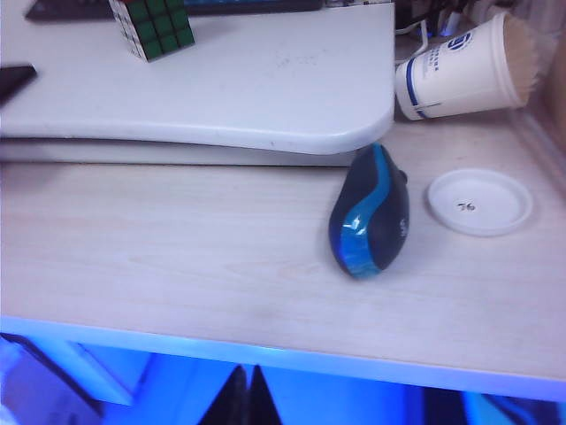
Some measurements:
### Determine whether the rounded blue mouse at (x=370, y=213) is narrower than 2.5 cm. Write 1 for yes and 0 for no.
0

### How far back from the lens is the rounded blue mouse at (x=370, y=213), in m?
The estimated depth of the rounded blue mouse at (x=370, y=213) from the camera is 0.232 m.

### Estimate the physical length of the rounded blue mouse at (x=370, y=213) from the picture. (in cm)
Lengthwise, the rounded blue mouse at (x=370, y=213) comes in at around 8.0 cm.

